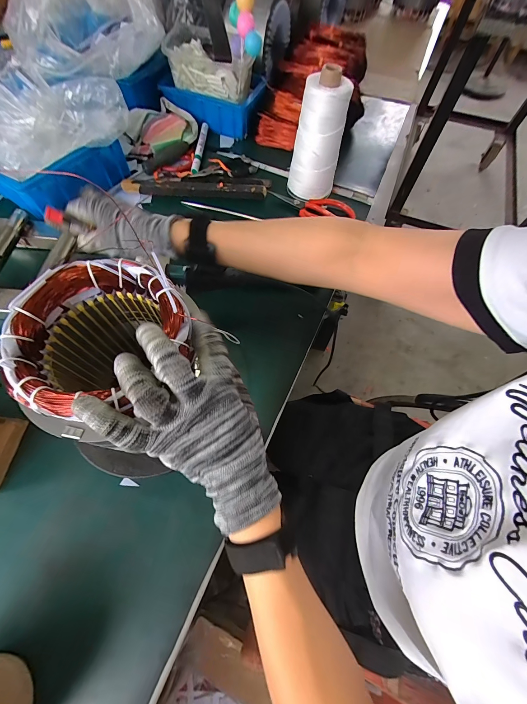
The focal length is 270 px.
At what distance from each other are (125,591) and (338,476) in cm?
30.9

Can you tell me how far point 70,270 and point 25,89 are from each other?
443 mm

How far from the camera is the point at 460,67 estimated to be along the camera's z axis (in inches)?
35.13

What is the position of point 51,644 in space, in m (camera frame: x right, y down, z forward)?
(-0.203, 0.282, 0.253)

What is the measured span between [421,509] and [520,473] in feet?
0.268

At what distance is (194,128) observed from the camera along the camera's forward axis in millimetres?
562

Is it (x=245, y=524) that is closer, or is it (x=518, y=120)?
(x=245, y=524)

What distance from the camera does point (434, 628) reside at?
178 mm

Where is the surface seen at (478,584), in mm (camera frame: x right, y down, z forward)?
(131, 142, 160)

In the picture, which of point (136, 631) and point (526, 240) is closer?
point (526, 240)

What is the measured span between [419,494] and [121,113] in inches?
25.62

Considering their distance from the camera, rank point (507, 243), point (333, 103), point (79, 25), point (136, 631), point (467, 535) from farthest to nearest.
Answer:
point (79, 25) → point (333, 103) → point (136, 631) → point (507, 243) → point (467, 535)

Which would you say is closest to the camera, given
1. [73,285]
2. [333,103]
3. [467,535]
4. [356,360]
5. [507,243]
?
[467,535]

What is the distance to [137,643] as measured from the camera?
0.256 meters

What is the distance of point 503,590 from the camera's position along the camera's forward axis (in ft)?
0.488

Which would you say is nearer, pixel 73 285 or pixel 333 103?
pixel 73 285

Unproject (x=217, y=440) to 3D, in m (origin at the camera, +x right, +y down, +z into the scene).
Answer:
(-0.035, 0.068, 0.206)

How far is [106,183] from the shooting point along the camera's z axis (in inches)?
20.28

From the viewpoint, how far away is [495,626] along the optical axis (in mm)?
146

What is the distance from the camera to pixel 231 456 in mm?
208

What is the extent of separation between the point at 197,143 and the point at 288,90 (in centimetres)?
22.1

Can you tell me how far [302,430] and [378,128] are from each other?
724 mm

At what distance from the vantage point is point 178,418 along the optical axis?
0.610 feet
